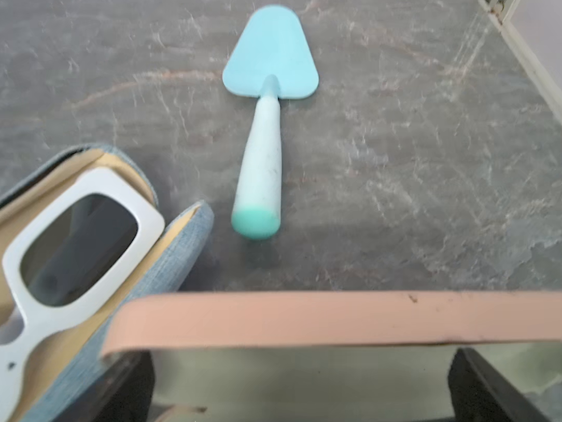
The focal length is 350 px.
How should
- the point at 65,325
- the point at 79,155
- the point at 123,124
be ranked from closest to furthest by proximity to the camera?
the point at 65,325 < the point at 79,155 < the point at 123,124

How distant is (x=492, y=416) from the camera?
79mm

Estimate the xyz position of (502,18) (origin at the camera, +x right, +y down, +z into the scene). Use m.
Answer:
(0.264, -0.214, 0.384)

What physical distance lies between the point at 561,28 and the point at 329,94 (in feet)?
0.869

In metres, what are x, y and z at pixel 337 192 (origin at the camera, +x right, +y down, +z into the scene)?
(0.037, -0.012, 0.224)

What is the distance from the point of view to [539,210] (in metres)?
0.218

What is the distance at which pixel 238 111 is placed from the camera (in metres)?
0.260

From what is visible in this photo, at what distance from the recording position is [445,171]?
0.233m

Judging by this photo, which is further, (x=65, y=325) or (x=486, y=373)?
(x=65, y=325)

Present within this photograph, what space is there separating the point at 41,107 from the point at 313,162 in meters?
0.206

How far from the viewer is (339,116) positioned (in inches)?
10.14

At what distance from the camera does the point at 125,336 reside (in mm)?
89

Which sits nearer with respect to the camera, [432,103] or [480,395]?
[480,395]

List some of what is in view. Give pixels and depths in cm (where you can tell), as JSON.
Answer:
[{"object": "pink glasses case", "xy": [362, 317]}, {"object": "blue trowel", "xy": [261, 140], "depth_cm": 21.2}]

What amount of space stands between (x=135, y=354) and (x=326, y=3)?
0.355 m

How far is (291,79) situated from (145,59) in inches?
5.08

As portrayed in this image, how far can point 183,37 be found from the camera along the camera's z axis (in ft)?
1.017

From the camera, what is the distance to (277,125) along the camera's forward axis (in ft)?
0.746
